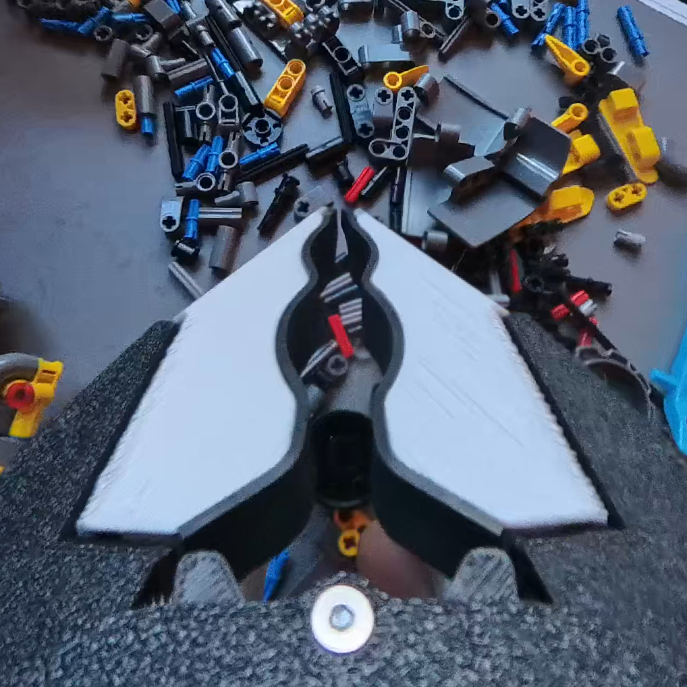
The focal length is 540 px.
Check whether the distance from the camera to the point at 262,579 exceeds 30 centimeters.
nope
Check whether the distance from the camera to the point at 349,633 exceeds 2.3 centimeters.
yep
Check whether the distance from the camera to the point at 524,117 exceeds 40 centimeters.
nope
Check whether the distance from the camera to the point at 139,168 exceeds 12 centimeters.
yep
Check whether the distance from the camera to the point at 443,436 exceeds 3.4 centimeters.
yep
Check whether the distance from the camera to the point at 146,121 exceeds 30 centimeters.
nope
